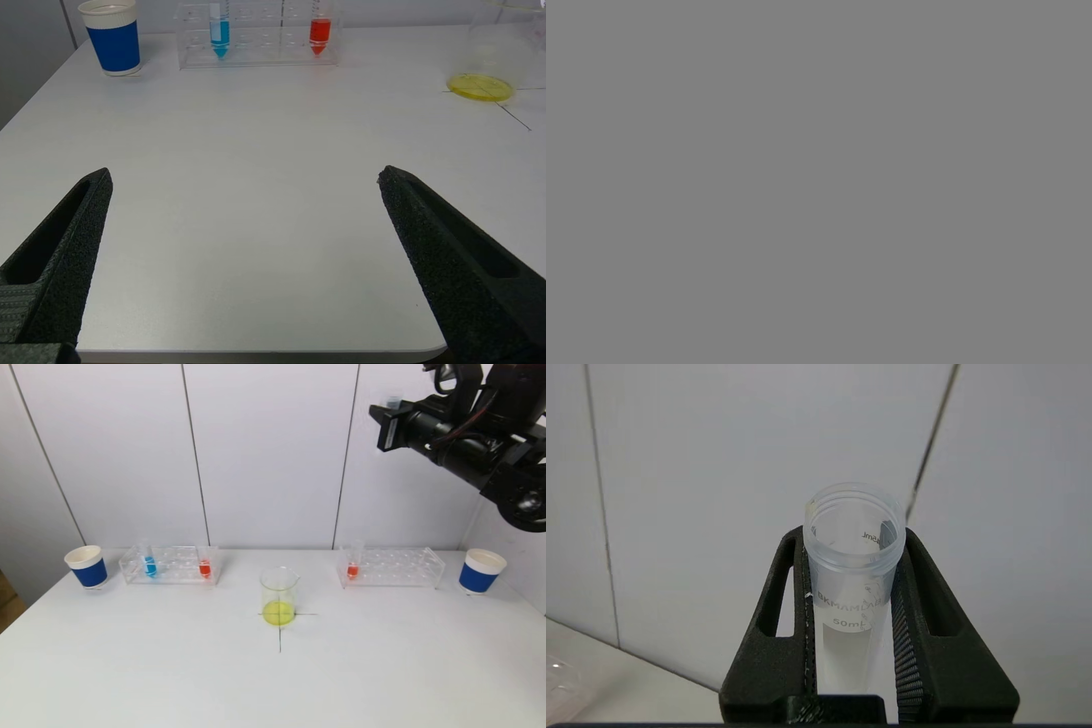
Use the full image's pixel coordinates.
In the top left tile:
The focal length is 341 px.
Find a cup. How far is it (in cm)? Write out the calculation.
Location: (112, 35)
Edges: (90, 39), (137, 35)
Size in the image = sqrt((137 - 90)^2 + (39 - 35)^2) = 47 px
Real size ≈ 6.7 cm
Depth = focal length * real size / size in the image = 341 * 6.7 / 47 = 48.6 cm
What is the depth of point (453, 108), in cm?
40.5
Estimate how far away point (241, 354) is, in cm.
21.0
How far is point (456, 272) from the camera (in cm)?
8.0
